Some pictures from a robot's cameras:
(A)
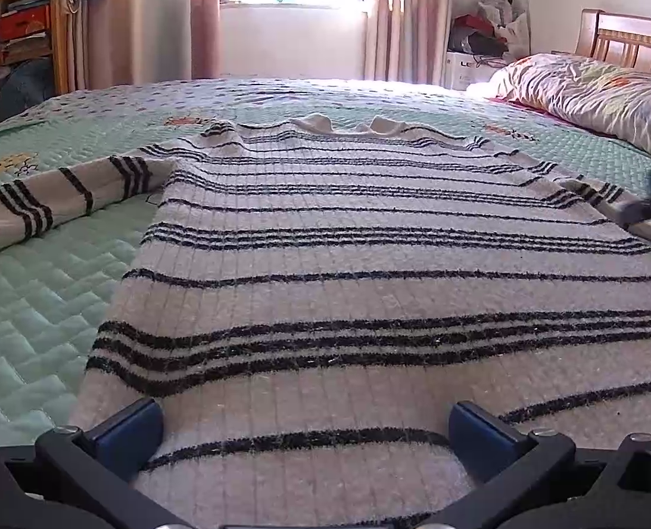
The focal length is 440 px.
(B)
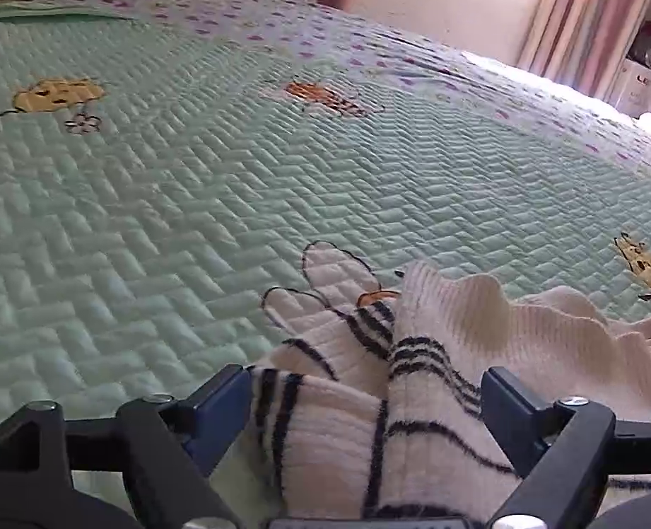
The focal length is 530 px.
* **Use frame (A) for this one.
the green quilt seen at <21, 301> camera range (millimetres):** 200
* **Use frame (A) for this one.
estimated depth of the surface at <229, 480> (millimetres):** 108
